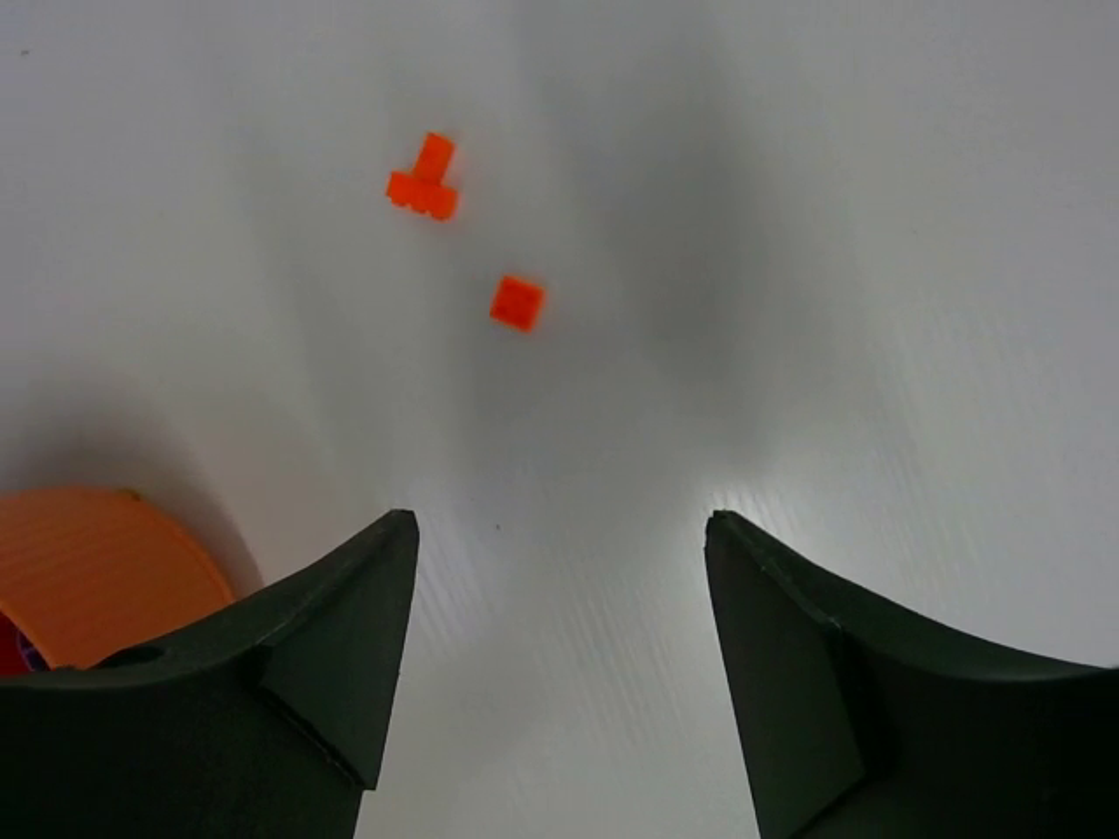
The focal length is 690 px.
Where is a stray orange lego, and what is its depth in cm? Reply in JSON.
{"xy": [518, 301], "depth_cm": 25.0}
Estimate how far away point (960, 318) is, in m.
0.23
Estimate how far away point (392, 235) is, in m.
0.26
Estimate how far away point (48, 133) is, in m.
0.27
